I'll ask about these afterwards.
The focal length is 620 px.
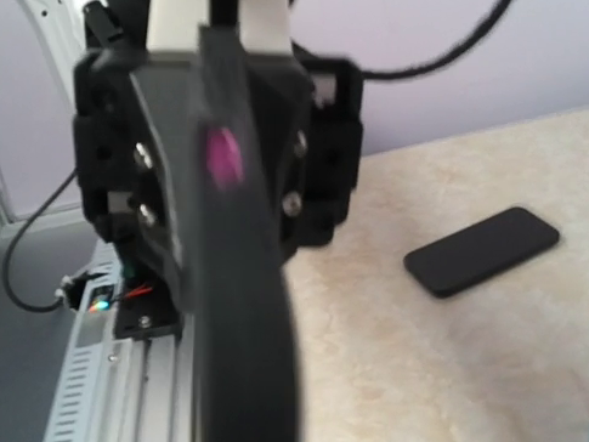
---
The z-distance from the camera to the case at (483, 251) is 58 centimetres.
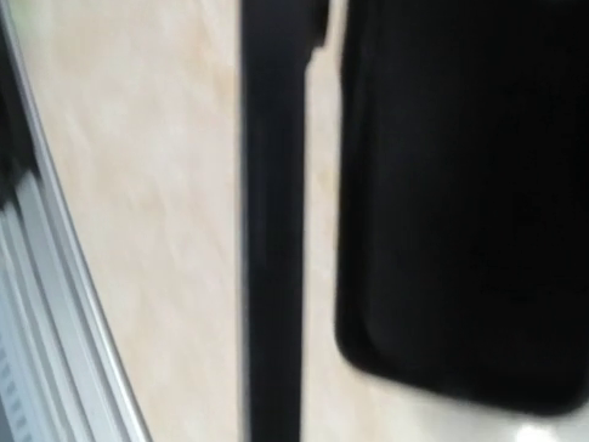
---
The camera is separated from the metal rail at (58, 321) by 30 centimetres.
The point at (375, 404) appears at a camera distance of 18 centimetres.
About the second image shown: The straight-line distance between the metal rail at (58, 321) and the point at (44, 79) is 13 centimetres.
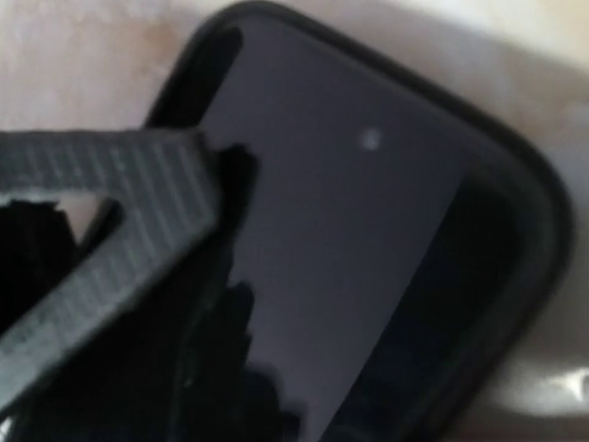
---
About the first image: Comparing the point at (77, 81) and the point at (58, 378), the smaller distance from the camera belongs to the point at (77, 81).
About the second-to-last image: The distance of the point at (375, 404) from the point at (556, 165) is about 9 centimetres.
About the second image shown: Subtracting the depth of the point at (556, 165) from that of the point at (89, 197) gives 13 centimetres.
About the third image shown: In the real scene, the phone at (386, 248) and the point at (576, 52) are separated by 4 centimetres, point to point.
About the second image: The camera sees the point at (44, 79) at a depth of 31 centimetres.
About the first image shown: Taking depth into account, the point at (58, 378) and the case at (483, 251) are 42 centimetres apart.
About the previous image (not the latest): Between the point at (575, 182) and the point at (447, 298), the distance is 4 centimetres.
